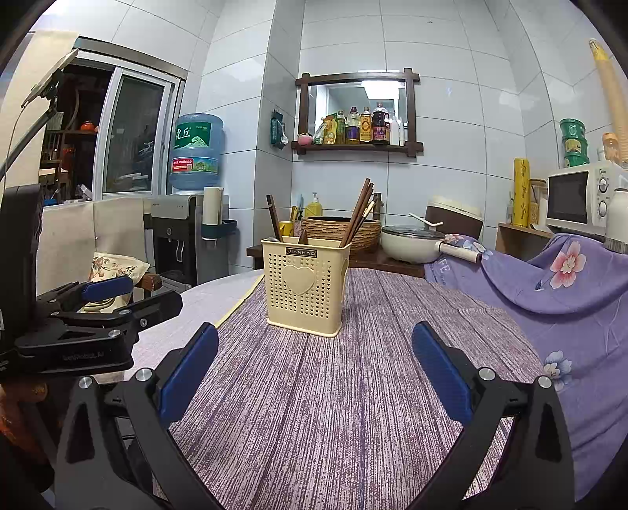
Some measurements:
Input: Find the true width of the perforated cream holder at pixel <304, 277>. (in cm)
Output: Approx. 14 cm
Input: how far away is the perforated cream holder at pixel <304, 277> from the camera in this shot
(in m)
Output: Approx. 0.39 m
